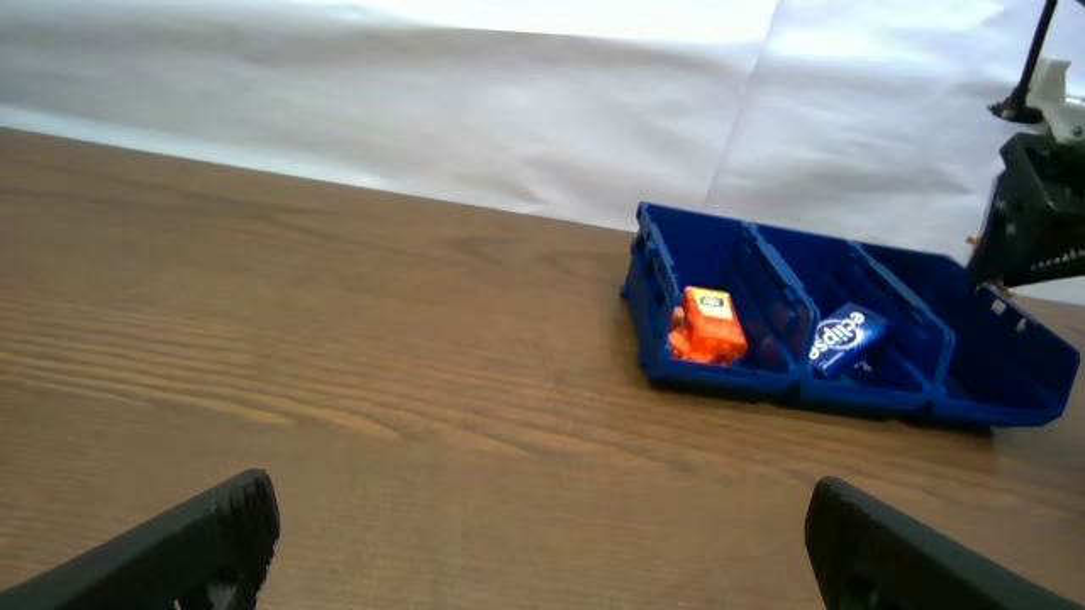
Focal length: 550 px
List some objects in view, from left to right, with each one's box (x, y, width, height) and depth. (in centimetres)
1. blue plastic bin: [622, 203, 458, 222], 46.6 cm
2. orange snack packet: [668, 286, 80, 78], 39.2 cm
3. blue gum pack: [809, 303, 81, 75], 40.4 cm

